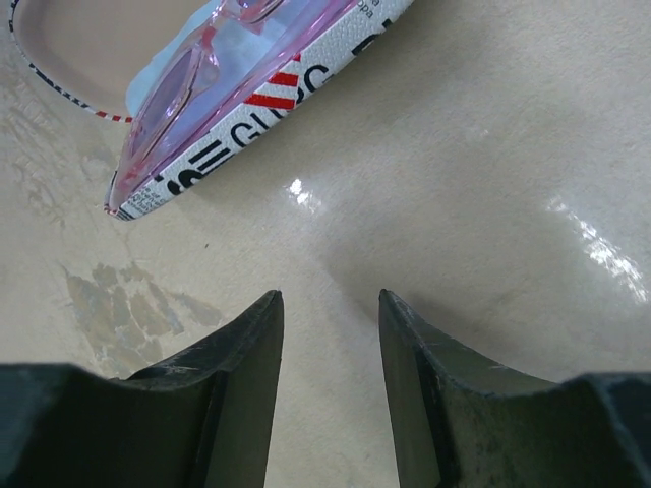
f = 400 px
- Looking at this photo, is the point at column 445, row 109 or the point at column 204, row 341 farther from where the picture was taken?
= point at column 445, row 109
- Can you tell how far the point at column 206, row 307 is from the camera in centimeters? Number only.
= 20.7
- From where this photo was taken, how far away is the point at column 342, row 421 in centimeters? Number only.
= 19.0
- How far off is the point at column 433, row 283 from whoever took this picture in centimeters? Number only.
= 16.0
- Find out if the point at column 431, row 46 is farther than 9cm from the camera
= yep
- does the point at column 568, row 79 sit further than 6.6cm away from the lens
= yep
